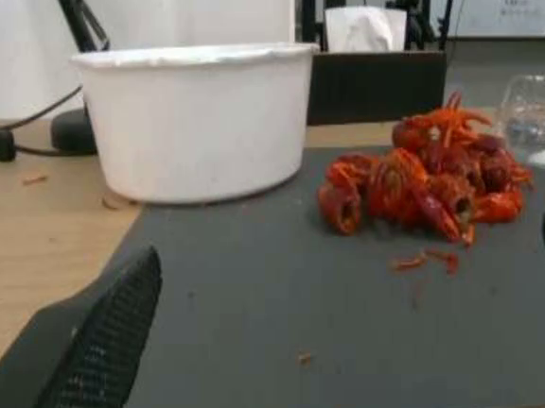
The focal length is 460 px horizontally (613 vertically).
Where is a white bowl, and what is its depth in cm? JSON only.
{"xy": [195, 123], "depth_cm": 35.3}
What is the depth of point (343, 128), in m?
0.659
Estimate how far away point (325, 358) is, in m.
0.212
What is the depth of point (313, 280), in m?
0.275
